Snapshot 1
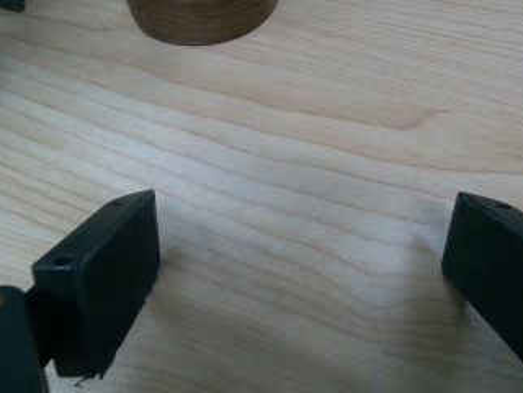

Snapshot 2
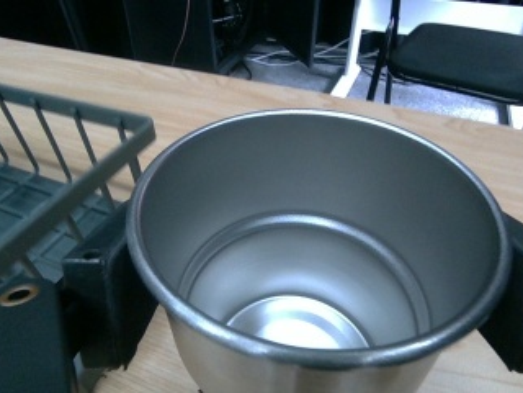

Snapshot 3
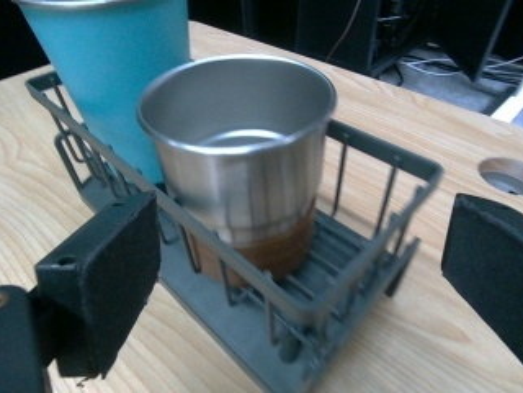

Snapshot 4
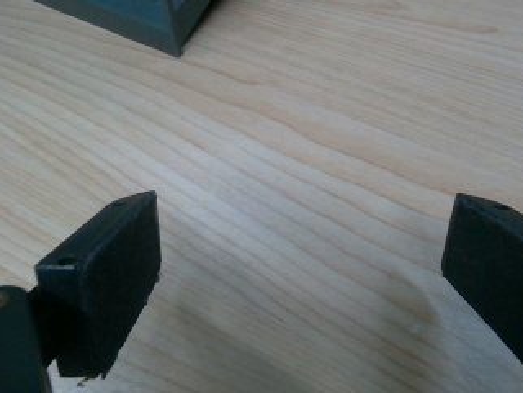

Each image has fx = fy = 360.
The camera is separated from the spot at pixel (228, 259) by 11.6 centimetres.
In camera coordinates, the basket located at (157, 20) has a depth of 16.7 centimetres.
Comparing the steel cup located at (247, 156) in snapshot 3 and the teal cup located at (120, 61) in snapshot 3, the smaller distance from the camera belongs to the steel cup.
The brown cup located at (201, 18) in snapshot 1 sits 13.2 centimetres from the camera.
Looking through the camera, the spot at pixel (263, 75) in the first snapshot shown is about 13.5 centimetres away.
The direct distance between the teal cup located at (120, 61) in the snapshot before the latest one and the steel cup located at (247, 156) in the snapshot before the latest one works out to 9.4 centimetres.
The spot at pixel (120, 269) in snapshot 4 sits 7.3 centimetres from the camera.
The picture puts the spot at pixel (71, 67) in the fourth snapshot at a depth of 17.2 centimetres.
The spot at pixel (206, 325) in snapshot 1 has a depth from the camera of 9.4 centimetres.
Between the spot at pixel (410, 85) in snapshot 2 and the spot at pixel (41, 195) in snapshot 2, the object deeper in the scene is the spot at pixel (410, 85) in snapshot 2.
